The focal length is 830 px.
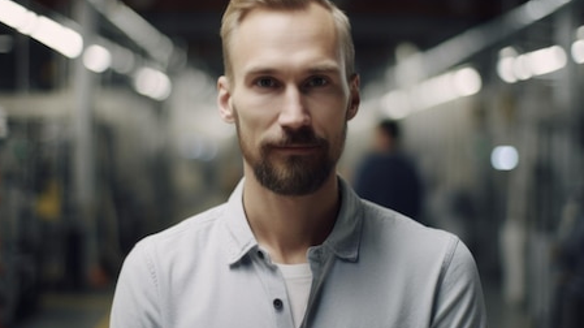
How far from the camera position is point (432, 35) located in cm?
1557

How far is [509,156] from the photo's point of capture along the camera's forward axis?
9.35 meters

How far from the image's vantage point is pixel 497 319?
722 centimetres

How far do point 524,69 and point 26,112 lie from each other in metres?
5.19

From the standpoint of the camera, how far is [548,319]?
6.22m

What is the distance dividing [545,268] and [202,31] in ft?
30.6

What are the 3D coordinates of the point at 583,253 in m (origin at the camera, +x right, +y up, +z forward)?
(2.01, -0.62, 5.73)

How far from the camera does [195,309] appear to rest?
152cm

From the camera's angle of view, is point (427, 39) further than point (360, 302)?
Yes

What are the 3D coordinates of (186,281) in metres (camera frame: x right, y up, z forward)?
(-0.20, -0.22, 1.55)

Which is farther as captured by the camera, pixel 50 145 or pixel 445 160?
pixel 445 160

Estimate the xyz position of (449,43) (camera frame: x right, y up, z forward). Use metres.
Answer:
(2.38, 1.82, 12.50)

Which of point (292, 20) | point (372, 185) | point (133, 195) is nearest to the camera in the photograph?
point (292, 20)

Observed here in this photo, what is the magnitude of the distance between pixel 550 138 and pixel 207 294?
19.8 ft

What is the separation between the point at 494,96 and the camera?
980cm

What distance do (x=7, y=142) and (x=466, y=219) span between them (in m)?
5.99

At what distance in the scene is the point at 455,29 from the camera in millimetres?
14553

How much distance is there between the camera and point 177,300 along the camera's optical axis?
1.54 metres

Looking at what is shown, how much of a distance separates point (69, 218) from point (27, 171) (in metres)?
1.12

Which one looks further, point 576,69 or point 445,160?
point 445,160

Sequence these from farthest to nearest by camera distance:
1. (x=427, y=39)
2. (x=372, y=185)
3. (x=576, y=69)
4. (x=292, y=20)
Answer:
(x=427, y=39) > (x=576, y=69) > (x=372, y=185) > (x=292, y=20)

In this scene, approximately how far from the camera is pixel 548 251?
21.0 feet

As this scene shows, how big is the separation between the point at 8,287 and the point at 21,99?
266cm
